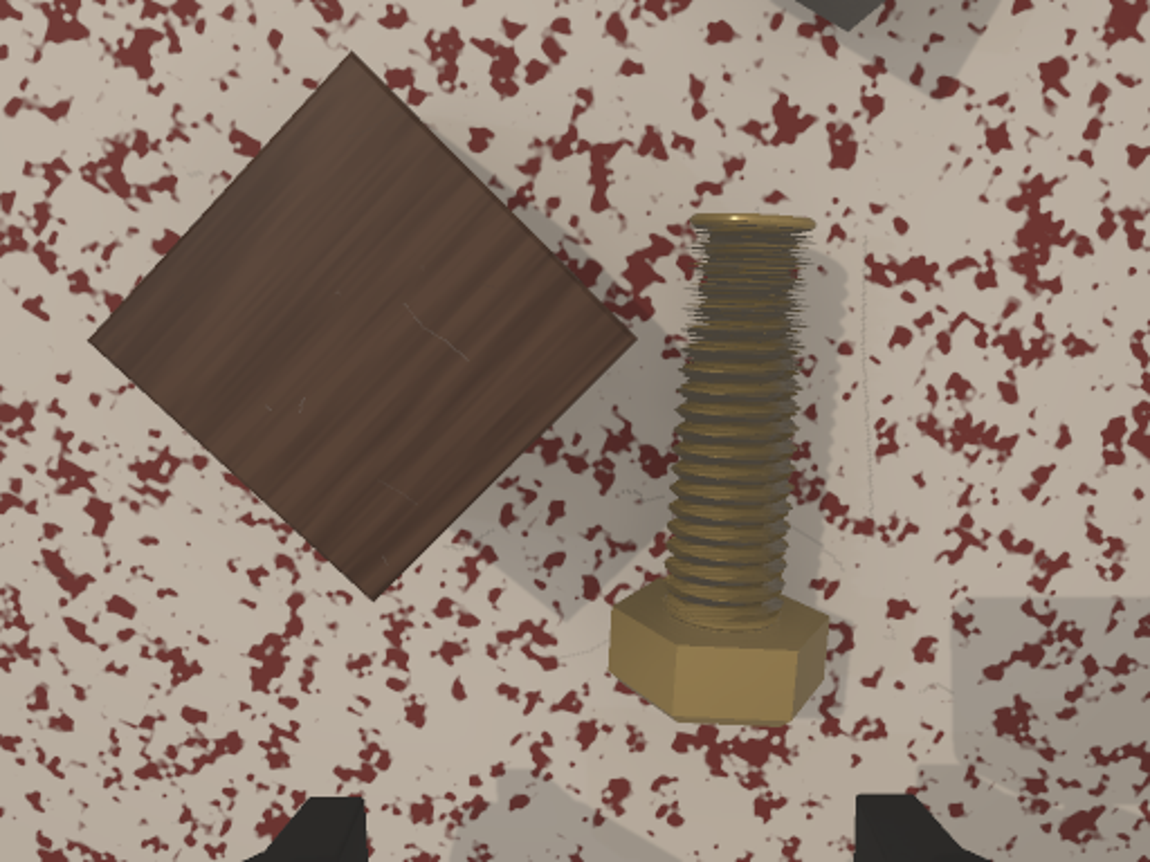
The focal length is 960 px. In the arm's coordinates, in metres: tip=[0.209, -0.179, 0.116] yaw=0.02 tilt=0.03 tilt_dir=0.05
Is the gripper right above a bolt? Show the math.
Bolt: pixel (731, 501)
Spot straight below the gripper: (599, 713)
Error right in the picture: about 0.020 m
Error up in the picture: about 0.046 m
Picture right, in the arm's axes = (cos(yaw), sin(yaw)) = (cos(0.02), sin(0.02)) = (1.000, 0.020)
Picture up, in the arm's axes = (-sin(yaw), cos(yaw)) = (-0.020, 1.000)
Move = error right * picture right + error up * picture up = 0.020 * (1.000, 0.020) + 0.046 * (-0.020, 1.000) = (0.019, 0.046) m
Target = tip + move = (0.209, -0.179) + (0.019, 0.046) = (0.228, -0.133) m
Distance to move = sqrt(0.019^2 + 0.046^2) = 0.050 m
Lined up (within 0.02 m)? 0.050 >= 0.02, so no
